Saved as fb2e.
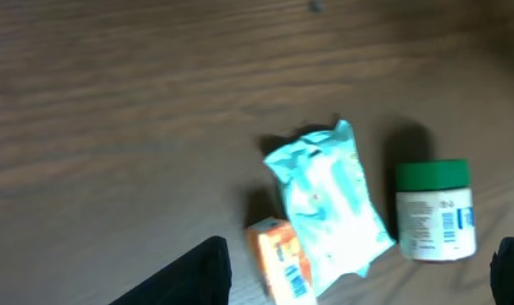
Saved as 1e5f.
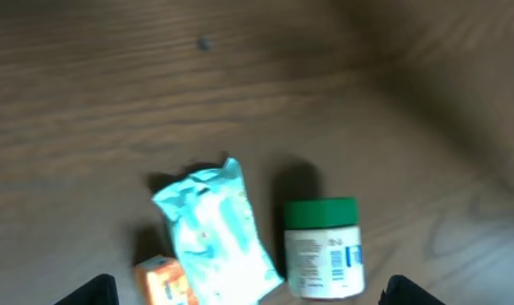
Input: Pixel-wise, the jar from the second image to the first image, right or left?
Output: Right
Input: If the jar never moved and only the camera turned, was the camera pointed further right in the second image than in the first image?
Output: Yes
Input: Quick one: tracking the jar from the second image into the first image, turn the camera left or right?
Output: Right
